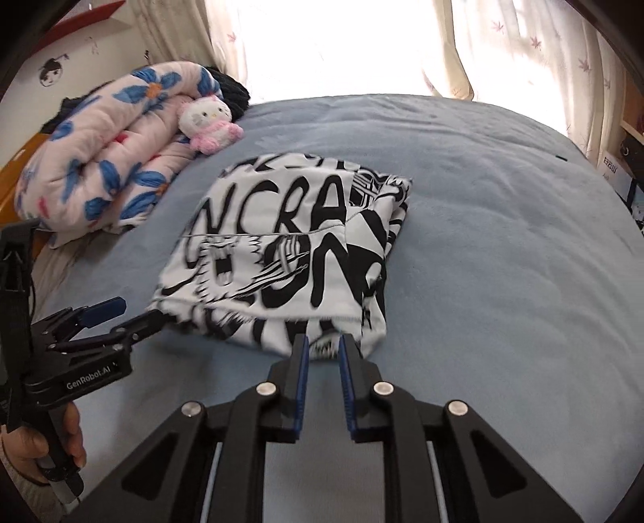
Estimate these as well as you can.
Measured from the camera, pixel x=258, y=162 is 35.0 cm away.
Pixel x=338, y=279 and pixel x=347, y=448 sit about 15.4 cm from each other.
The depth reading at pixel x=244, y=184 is 32.3 cm.
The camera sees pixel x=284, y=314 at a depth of 22.2 cm.
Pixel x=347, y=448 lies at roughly 17.3 cm from the camera.
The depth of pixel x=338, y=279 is 22.4 cm.
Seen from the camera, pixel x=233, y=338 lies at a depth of 23.0 cm.
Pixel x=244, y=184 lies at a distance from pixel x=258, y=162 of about 5.5 cm.
